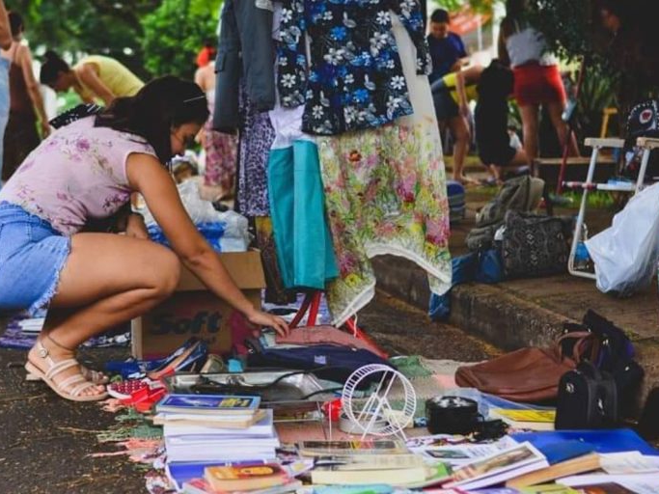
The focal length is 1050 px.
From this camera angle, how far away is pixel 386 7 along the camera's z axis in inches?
166

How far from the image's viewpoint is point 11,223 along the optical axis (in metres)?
3.74

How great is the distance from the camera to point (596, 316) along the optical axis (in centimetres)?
358

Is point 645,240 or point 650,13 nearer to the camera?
point 645,240

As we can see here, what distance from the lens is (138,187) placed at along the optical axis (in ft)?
12.3

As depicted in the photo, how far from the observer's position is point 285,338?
383 cm

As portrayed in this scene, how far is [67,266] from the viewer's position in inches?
145

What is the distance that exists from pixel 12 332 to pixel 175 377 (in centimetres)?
175

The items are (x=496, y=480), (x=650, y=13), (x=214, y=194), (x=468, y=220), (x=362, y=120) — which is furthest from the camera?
(x=214, y=194)

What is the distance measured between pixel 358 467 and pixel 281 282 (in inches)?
65.5

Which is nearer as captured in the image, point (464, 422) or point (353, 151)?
point (464, 422)

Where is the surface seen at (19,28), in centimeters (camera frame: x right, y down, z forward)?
(-236, -167, 799)

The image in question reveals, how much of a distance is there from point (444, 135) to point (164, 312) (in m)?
9.45

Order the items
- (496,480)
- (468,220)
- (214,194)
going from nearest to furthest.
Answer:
1. (496,480)
2. (468,220)
3. (214,194)

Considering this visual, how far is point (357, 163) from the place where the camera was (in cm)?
431

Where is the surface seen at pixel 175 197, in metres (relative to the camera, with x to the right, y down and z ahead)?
(-0.54, -0.17, 3.70)

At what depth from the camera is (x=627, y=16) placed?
18.0 ft

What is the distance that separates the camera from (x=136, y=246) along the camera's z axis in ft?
12.3

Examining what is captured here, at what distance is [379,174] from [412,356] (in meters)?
0.76

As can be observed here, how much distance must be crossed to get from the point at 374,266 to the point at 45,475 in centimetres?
356

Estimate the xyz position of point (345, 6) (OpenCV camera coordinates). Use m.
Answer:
(0.06, -0.95, 4.18)

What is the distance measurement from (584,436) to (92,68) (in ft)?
19.0

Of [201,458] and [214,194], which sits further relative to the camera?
[214,194]
